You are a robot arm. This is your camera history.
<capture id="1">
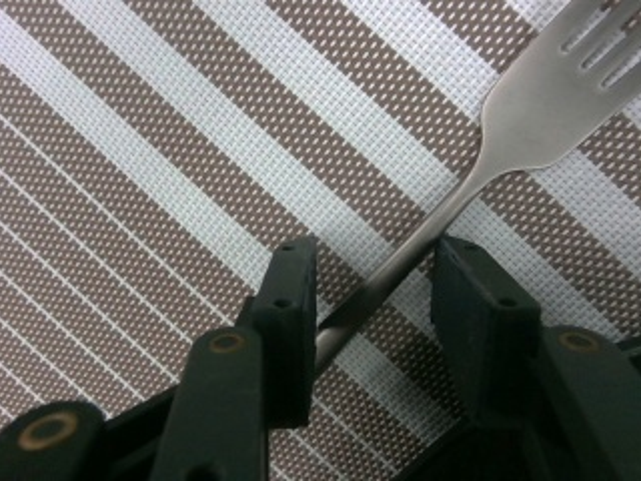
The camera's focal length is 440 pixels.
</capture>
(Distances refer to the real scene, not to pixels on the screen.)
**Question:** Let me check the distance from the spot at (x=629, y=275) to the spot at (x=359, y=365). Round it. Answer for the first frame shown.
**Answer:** 3 inches

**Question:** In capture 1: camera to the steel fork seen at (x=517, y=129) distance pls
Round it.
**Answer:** 4 inches

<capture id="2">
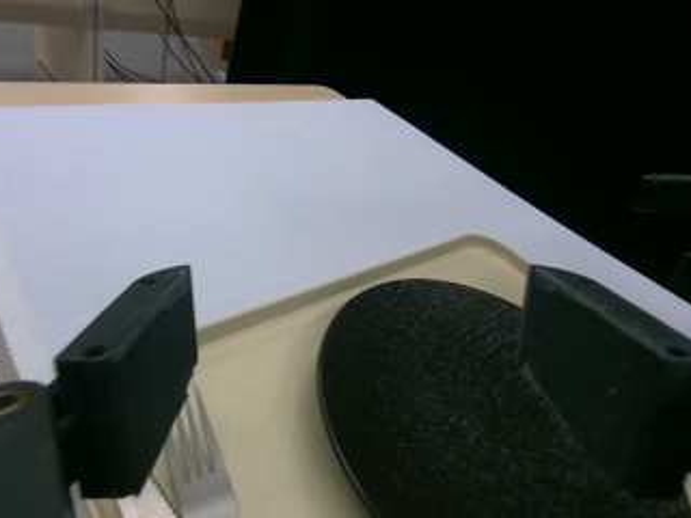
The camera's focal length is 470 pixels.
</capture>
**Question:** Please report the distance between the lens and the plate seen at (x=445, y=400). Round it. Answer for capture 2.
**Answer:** 11 inches

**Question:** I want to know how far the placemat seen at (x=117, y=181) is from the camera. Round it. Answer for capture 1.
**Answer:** 5 inches

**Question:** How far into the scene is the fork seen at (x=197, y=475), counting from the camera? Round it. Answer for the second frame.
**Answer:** 8 inches

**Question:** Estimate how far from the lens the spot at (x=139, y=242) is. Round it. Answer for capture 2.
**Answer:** 12 inches

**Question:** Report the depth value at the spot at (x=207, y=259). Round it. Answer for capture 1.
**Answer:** 5 inches

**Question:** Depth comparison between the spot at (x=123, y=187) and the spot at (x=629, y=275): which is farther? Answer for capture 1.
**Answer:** The spot at (x=123, y=187)

